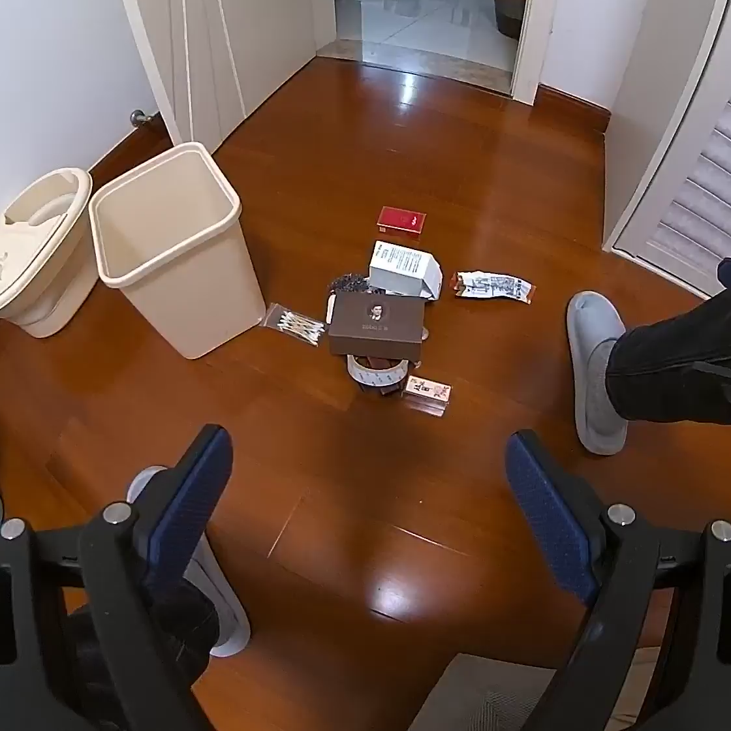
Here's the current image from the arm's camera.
The empty beige bin at x=176, y=254 vs the white box at x=403, y=269: smaller in real life is the white box.
The small pink box at x=427, y=389 is the target; the vertical direction the white box at x=403, y=269 needs to travel in the image is down.
For horizontal centring in the image, the crumpled wrapper at x=492, y=286 has to move to the left.
